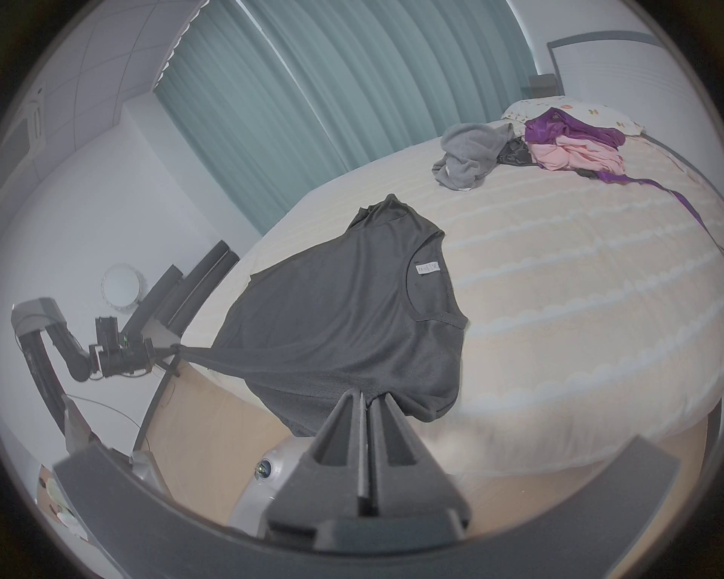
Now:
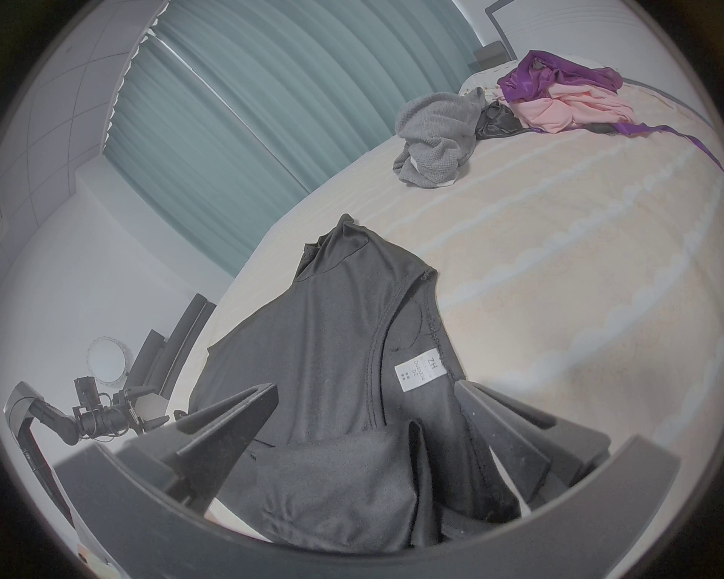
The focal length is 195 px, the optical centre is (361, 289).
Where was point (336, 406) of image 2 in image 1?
[380, 287]
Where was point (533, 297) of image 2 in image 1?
[489, 249]
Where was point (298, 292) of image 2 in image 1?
[350, 239]
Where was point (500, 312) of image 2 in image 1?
[471, 253]
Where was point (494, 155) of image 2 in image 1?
[502, 177]
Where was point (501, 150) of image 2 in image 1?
[508, 175]
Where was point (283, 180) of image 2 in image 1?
[327, 152]
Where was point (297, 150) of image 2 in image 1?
[347, 128]
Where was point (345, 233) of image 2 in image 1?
[390, 206]
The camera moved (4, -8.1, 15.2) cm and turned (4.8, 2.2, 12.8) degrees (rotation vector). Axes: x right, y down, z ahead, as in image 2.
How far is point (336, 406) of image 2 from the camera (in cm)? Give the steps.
Match in image 1: (380, 287)
Lens distortion: too large to triangulate
Depth: about 14.8 cm
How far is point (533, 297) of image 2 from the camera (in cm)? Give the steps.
Match in image 1: (489, 249)
Lens distortion: too large to triangulate
Depth: about 10.8 cm
